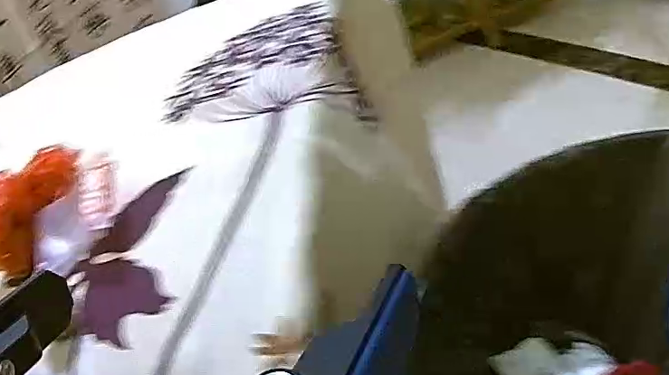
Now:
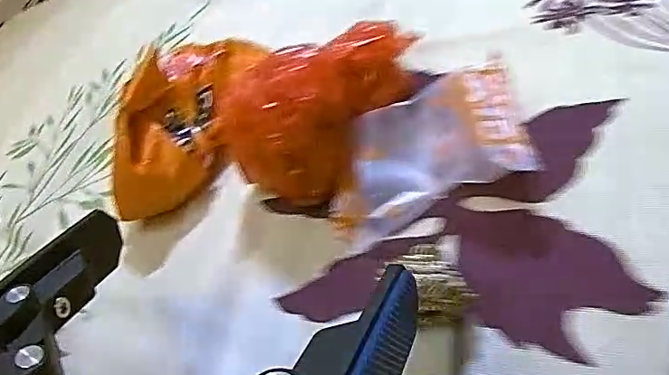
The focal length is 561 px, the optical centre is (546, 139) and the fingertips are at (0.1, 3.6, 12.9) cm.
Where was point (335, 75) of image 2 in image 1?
[24, 188]
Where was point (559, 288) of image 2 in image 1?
[124, 304]
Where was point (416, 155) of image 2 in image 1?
[65, 232]
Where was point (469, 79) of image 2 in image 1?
[86, 174]
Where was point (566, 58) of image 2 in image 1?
[172, 143]
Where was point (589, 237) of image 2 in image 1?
[144, 268]
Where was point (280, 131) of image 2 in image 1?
out of view
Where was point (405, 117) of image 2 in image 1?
[60, 207]
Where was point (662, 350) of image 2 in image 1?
[163, 336]
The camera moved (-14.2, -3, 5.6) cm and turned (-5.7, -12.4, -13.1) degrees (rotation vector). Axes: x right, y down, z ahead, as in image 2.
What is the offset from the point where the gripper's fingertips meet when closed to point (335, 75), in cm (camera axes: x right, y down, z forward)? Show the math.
In image 1: (24, 188)
Lens distortion: too large to triangulate
Estimated depth ~ 17.5 cm
Right of the camera ~ -7.0 cm
Down from the camera ~ -2.1 cm
Offset = (right, down, depth) - fingertips = (-7.0, -2.1, 17.5) - (0.1, 3.6, 12.9) = (-7.1, -5.7, 4.6) cm
Between the fingers? no
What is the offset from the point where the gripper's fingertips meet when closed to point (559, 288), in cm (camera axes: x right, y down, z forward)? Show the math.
In image 1: (124, 304)
Lens distortion: too large to triangulate
Estimated depth ~ 15.3 cm
Right of the camera = (x - centre x) * depth / focal length = (559 - 546) * 15.3 / 561 = 0.4 cm
Down from the camera = (y - centre y) * depth / focal length = (288 - 139) * 15.3 / 561 = 4.1 cm
Offset = (right, down, depth) - fingertips = (0.4, 4.1, 15.3) - (0.1, 3.6, 12.9) = (0.3, 0.5, 2.4) cm
Between the fingers? no
